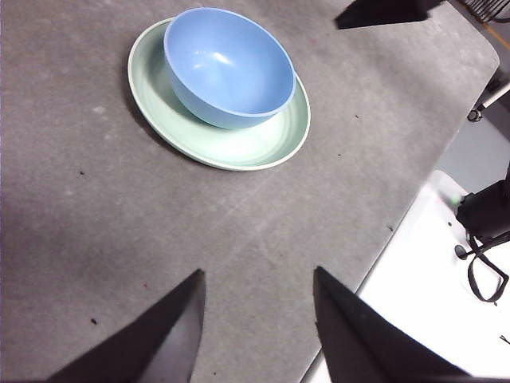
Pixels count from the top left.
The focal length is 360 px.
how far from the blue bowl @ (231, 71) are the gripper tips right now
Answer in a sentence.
The gap from the gripper tips to the blue bowl @ (231, 71) is around 35.0cm.
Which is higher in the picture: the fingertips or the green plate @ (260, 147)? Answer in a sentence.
The green plate @ (260, 147) is higher in the picture.
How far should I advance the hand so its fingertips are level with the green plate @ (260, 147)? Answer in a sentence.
The green plate @ (260, 147) lies ahead of the gripper tips, along the gripper axis, by 28.8cm.
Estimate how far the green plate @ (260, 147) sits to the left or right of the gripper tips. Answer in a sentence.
Lining my fingers up with the green plate @ (260, 147) takes a sideways move of 0.1cm to the left.
